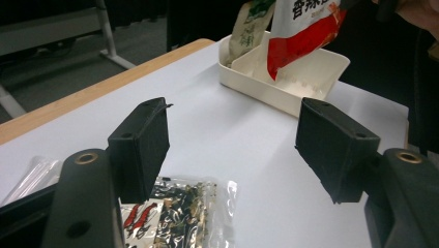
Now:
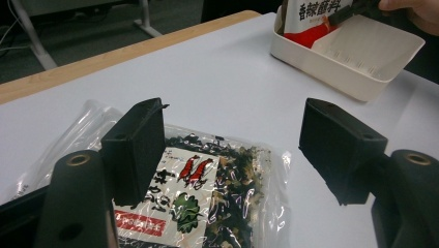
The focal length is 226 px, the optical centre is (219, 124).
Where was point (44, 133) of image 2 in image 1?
out of view
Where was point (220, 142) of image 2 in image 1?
[166, 183]
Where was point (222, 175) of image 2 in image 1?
[165, 218]
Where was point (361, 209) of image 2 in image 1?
[302, 229]
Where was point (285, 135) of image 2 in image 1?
[232, 165]
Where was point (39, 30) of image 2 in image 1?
[0, 70]
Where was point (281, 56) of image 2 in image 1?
[229, 85]
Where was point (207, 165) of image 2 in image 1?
[151, 210]
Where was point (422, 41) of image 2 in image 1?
[348, 61]
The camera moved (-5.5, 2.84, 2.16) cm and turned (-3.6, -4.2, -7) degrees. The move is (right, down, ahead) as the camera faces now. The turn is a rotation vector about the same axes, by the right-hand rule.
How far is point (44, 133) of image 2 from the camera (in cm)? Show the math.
In image 1: out of view, so can't triangulate
Depth by eye ≈ 26.9 cm
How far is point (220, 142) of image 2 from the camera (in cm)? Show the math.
In image 1: (166, 183)
Lens distortion: small
With the camera's turn undone = (166, 183) rotated by (3.6, 4.2, 7) degrees = (178, 162)
Shift in x = 178 - 220 = -42 px
Pixels from centre = 178 - 219 = -41 px
Depth = (focal length * move right - pixels from centre * move ahead) / shift = (226 * (-5.5) - (-41) * 2.16) / (-42) = (-1243 - (-88.56)) / (-42) = -1154.44 / (-42) = 27.5 cm
